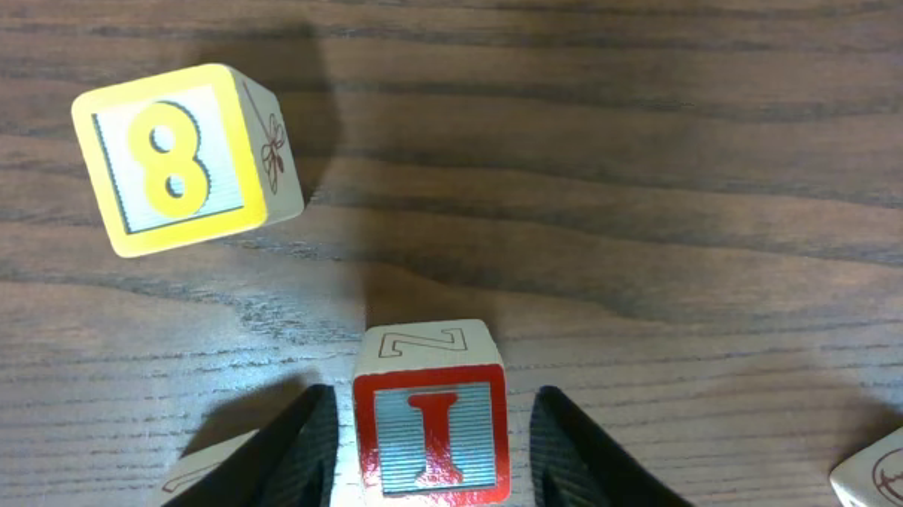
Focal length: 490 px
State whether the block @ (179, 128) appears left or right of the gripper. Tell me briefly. Going by the photo, left.
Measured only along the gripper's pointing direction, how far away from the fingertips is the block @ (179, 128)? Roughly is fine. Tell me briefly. Looks like 14mm.
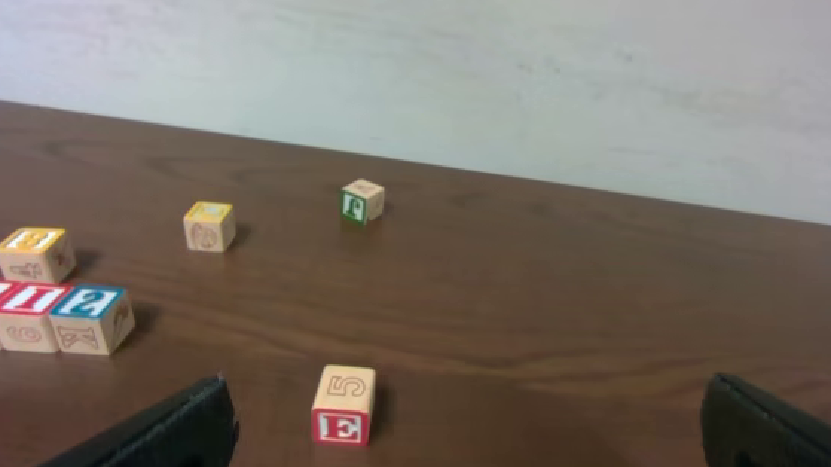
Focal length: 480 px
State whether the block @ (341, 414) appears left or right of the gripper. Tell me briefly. Going by the photo, left.
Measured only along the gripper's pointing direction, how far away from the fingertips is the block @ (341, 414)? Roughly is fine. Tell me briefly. Looks like 120mm.
